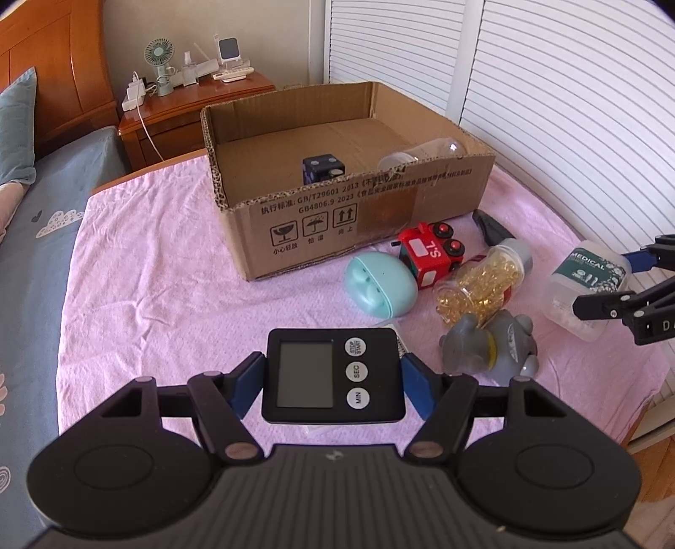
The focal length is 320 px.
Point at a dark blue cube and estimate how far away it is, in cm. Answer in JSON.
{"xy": [323, 169], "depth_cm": 24.1}
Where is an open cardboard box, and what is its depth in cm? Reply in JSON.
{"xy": [355, 211], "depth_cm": 23.5}
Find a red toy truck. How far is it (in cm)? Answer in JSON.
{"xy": [430, 251], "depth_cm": 23.7}
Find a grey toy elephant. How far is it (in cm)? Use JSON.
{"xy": [492, 346], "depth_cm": 17.8}
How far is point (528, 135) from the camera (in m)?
0.474
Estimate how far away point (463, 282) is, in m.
0.202
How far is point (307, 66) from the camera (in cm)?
111.0
